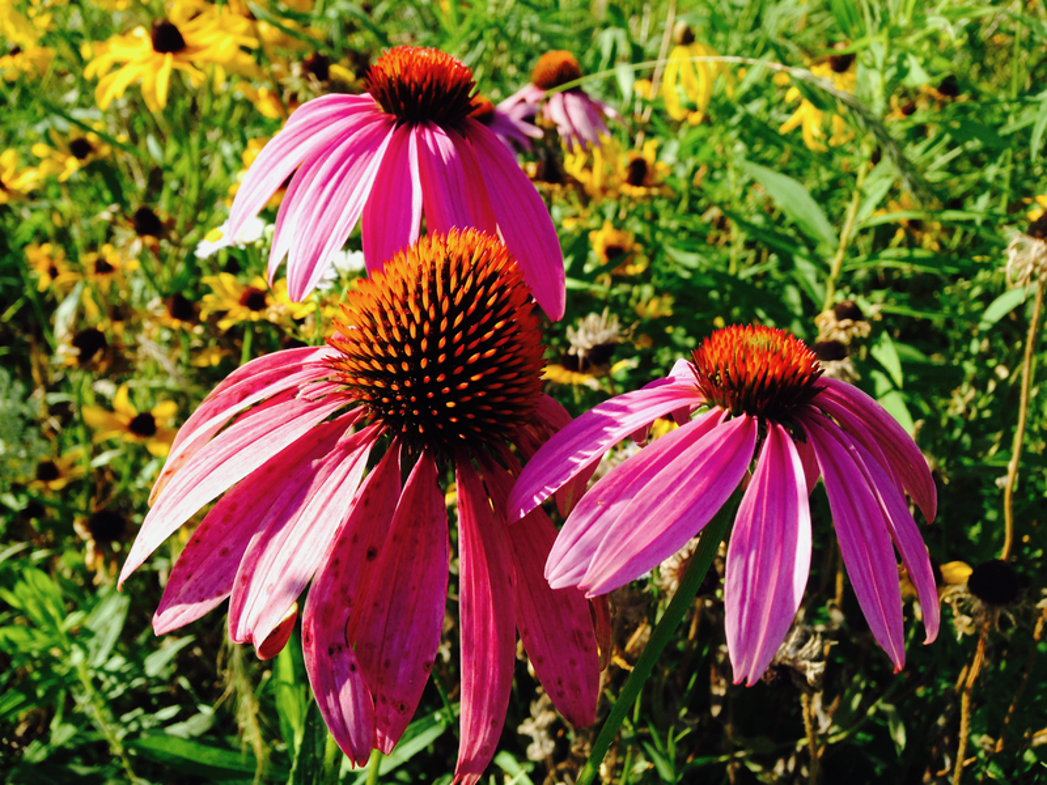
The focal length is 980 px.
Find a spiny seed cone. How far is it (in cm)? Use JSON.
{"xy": [444, 344], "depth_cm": 17.6}
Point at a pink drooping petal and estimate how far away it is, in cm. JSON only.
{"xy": [342, 611], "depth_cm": 15.7}
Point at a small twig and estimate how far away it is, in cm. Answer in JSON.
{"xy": [1021, 421], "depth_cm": 25.8}
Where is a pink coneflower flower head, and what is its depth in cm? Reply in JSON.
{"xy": [771, 514], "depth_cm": 15.0}
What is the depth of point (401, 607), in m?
0.16
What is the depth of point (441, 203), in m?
0.21
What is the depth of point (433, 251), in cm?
17.7
